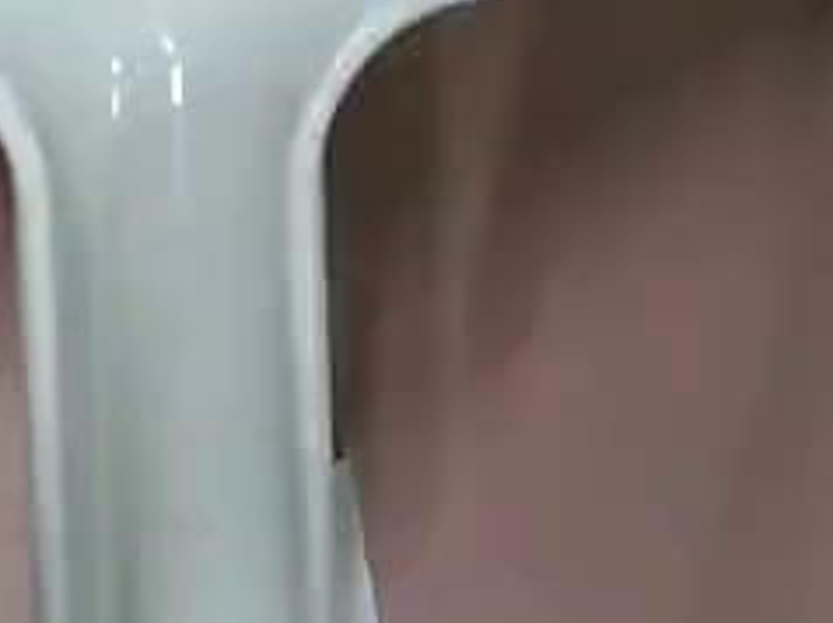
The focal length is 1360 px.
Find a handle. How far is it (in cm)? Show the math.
Location: (176, 110)
Edge pixels: (40, 572), (327, 572)
Size in pixels = 327 − 40 = 287 px
Actual size ≈ 2.8 cm
Depth = focal length × actual size / size in pixels = 1360 × 2.8 / 287 = 13.3 cm
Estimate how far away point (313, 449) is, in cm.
13.1
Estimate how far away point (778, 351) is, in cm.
20.6
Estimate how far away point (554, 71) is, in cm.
19.2
